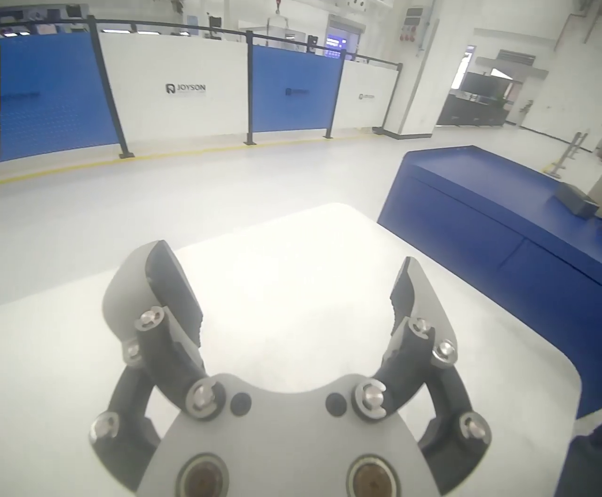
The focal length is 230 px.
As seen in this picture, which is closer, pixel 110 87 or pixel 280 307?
pixel 280 307

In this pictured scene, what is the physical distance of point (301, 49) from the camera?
307.6cm

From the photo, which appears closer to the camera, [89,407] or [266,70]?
[89,407]

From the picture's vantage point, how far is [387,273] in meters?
0.445

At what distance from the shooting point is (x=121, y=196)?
1763mm

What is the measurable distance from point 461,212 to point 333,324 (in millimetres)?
394

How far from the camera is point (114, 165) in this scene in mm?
2150

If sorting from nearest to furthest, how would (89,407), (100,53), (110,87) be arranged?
(89,407), (100,53), (110,87)

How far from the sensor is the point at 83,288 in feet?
1.104

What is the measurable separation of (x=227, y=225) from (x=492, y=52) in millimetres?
6769

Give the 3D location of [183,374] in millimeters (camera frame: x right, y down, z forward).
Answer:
(-34, 40, 69)

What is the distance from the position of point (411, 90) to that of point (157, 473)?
475.5 cm

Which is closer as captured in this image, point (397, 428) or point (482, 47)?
point (397, 428)

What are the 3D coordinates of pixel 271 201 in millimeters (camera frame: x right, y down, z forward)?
(-175, -398, 1928)

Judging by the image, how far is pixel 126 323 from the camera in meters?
0.079

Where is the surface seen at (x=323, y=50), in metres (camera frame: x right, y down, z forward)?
(0.446, -2.788, 3.048)

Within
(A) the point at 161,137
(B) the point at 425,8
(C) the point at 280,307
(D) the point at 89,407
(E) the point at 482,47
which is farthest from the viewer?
(E) the point at 482,47

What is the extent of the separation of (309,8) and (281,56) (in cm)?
294.7

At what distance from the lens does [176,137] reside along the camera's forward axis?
2.539 metres

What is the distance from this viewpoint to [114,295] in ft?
0.268

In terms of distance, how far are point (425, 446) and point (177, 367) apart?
81 millimetres

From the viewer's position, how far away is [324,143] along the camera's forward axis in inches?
134.50

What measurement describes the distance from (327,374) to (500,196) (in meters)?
0.515
